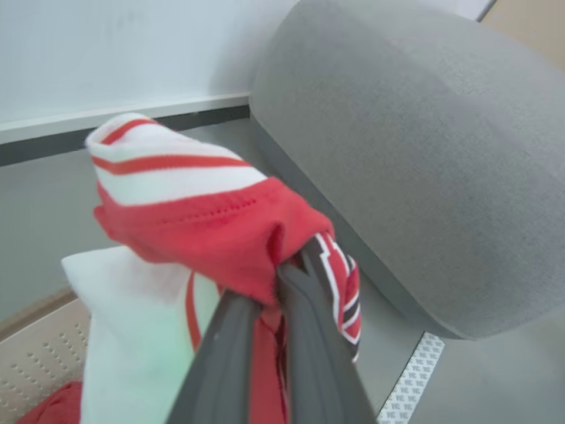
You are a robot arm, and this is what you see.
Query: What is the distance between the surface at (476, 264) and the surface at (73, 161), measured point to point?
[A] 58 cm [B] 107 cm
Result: A
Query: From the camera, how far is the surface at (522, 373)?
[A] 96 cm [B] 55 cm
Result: B
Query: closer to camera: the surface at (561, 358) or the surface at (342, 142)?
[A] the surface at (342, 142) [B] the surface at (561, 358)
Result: A
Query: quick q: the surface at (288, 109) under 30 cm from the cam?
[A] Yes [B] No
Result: B
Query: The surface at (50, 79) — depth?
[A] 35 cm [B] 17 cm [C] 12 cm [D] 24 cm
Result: A
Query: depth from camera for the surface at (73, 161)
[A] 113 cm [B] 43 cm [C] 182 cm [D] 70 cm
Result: B
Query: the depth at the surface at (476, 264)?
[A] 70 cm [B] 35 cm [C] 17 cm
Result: B
